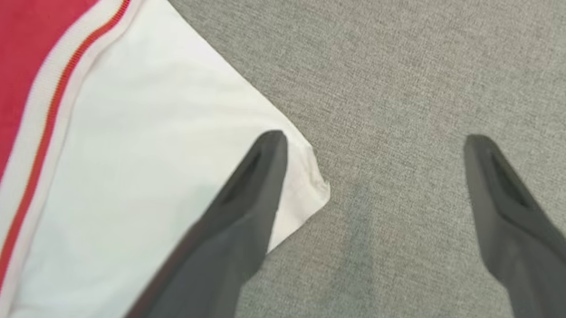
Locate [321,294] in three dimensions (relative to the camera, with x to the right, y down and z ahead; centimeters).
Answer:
(1.7, 5.7, 19.5)

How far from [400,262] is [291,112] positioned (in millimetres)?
82

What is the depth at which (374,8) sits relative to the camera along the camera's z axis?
20.6cm

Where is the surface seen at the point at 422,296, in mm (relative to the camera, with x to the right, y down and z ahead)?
(61, 60, 196)

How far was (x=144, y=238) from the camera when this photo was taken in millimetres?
193

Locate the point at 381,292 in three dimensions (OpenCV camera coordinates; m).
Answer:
(0.043, 0.057, 0.196)

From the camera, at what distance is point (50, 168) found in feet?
0.632

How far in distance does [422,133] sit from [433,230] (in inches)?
1.74

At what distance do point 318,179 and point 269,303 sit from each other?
0.054m

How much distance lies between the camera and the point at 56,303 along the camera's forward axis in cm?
19.1

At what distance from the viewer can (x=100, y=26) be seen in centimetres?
19.7

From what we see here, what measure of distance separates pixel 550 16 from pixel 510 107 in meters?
0.059

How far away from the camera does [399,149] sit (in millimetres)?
200

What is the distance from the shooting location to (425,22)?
0.679ft

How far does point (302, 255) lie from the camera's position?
19.5cm

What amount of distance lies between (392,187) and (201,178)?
82 mm

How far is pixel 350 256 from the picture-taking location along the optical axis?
0.643 feet

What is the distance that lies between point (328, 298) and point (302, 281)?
0.044ft
